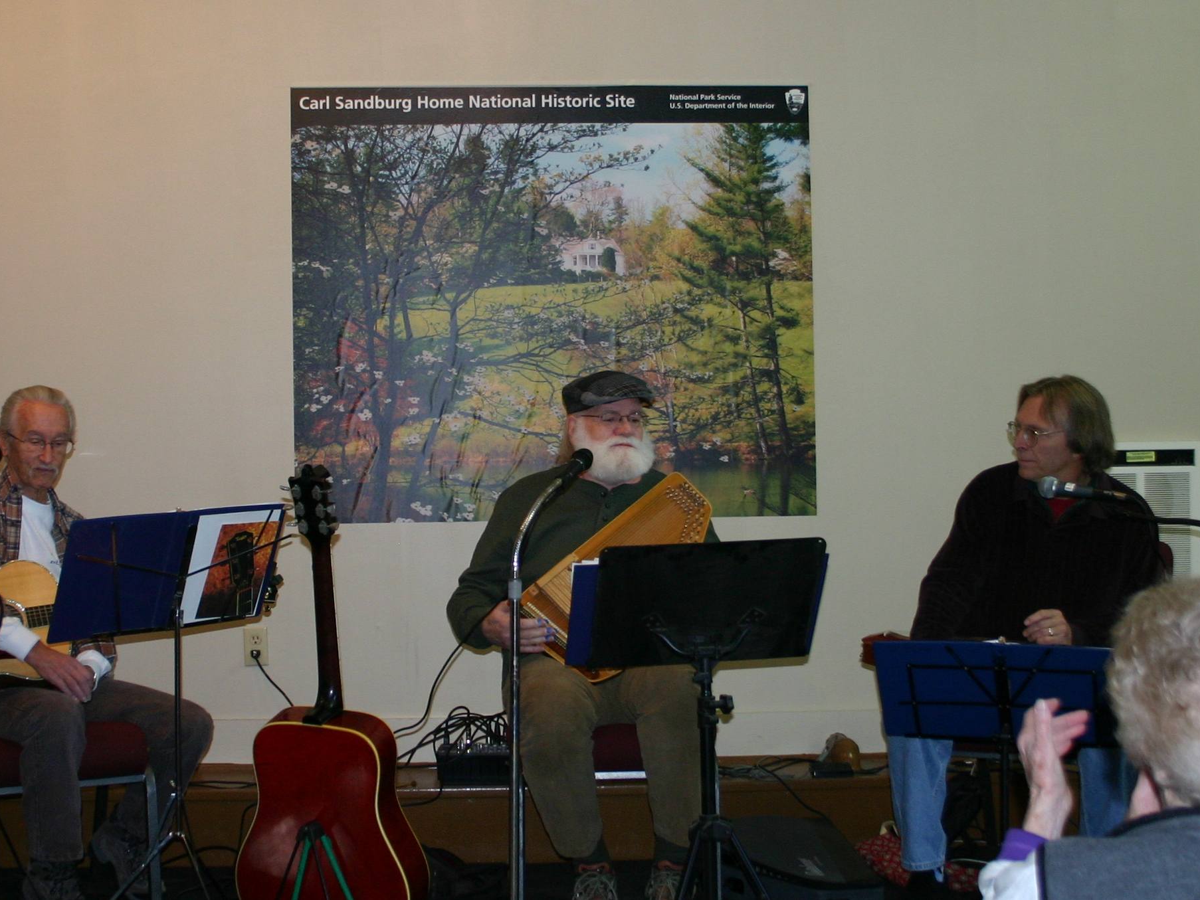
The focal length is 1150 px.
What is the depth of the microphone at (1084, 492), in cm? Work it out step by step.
Edges: (1037, 490), (1127, 494)
Physical size parallel to the image plane ≈ 20.4 cm
Size in pixels = sqrt((1127 - 1037)^2 + (494 - 490)^2) = 90 px
Depth = focal length * physical size / size in pixels = 1150 * 20.4 / 90 = 260.7 cm
